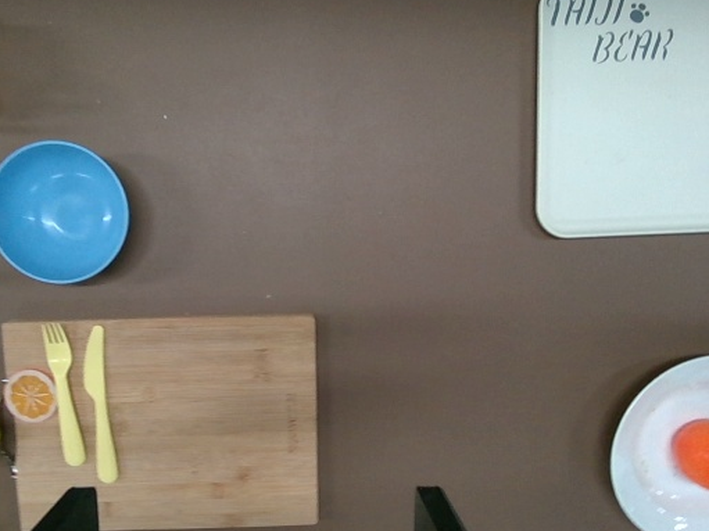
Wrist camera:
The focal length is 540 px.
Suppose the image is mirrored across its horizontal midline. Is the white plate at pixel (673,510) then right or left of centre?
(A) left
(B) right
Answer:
B
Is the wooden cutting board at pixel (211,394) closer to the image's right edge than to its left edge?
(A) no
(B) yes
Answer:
A
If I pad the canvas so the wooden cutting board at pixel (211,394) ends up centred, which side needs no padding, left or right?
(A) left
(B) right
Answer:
B
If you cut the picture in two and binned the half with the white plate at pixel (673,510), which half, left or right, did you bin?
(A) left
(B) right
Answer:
B
